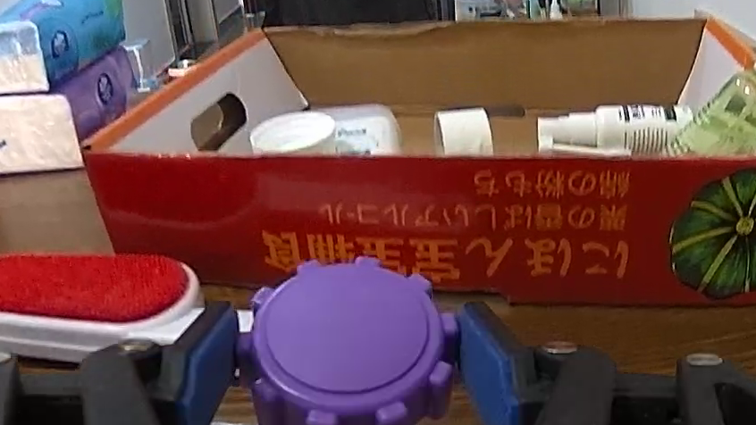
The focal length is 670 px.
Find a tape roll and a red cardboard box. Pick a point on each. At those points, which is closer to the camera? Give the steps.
Tape roll: pixel (463, 133), depth ≈ 34.2 cm
Red cardboard box: pixel (523, 226), depth ≈ 25.1 cm
Comparison: 25.1 < 34.2
Answer: red cardboard box
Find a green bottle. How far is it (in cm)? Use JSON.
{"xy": [746, 121], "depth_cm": 25.8}
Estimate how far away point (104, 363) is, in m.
0.091
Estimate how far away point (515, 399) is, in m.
0.094
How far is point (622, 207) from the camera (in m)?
0.236
